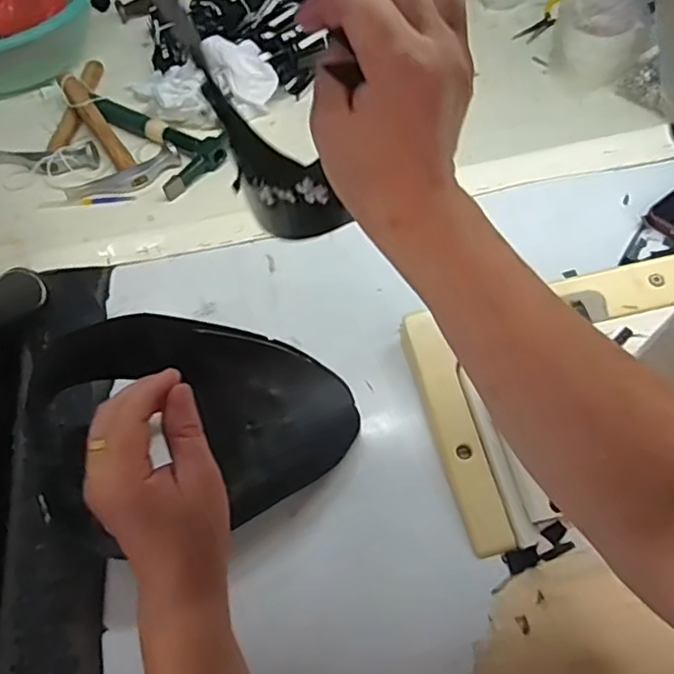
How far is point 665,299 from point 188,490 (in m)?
0.40

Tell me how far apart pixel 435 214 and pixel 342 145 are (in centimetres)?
5.2

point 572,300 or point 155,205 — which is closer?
point 572,300

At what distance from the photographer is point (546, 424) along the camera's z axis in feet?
1.01

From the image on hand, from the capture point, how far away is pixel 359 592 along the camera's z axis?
420 millimetres

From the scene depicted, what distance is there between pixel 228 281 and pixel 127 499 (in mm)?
311

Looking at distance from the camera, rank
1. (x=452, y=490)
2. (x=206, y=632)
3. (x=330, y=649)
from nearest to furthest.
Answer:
(x=206, y=632), (x=330, y=649), (x=452, y=490)

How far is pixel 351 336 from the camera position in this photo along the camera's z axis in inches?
21.79

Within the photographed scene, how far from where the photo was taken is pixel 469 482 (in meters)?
0.46

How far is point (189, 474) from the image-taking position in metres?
0.34

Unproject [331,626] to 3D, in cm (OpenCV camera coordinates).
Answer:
(-0.4, 18.8, 40.7)

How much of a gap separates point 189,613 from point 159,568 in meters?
0.03

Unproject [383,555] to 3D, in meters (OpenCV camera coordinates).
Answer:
(0.032, 0.151, 0.435)

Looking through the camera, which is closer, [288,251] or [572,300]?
[572,300]

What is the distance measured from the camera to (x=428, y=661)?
39.7cm

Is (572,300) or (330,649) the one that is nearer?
(330,649)

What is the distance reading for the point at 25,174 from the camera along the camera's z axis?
80.1 centimetres

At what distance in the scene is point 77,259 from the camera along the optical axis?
0.63 m

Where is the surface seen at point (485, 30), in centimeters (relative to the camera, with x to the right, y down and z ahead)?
(22.3, -46.1, 94.8)

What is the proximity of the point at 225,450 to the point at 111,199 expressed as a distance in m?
0.44

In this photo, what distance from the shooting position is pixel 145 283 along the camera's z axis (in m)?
0.60

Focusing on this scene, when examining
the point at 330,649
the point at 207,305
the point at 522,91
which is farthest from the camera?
the point at 522,91

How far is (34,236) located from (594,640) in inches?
27.58
